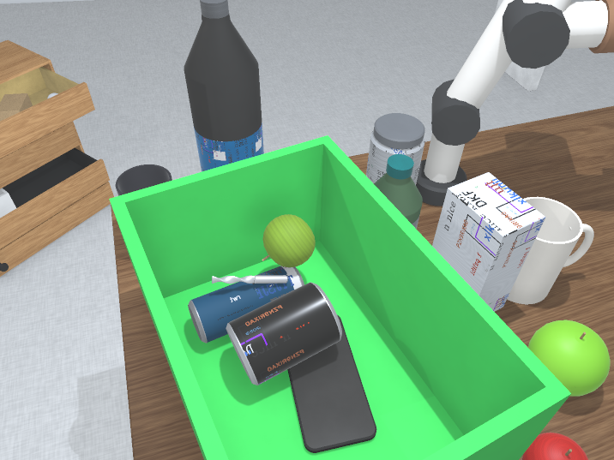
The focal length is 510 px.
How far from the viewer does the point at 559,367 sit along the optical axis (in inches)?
20.48

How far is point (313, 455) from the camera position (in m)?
0.510

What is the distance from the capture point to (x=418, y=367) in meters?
0.568

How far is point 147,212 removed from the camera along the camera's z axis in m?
0.548

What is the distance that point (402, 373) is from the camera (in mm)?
576

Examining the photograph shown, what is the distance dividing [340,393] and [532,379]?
21.6cm

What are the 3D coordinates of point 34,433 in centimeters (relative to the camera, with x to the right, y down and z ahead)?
(-67.0, 50.0, 125.9)

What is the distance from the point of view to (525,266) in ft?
1.991

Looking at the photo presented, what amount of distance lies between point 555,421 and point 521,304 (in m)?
0.156

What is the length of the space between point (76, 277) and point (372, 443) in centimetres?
134.8

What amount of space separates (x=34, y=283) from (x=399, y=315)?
1.396 metres

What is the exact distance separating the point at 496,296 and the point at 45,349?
1283 millimetres

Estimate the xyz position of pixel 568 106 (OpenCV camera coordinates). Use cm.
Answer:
(123.4, -58.3, 237.3)

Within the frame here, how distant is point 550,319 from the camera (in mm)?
634

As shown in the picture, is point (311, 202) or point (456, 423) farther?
point (311, 202)

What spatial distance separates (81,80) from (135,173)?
211.2cm

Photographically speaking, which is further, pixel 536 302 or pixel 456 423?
pixel 536 302

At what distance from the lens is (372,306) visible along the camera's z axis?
629 mm

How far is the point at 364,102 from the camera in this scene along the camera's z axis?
7.791 feet

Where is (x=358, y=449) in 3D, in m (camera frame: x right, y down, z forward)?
(0.052, 0.224, 0.514)
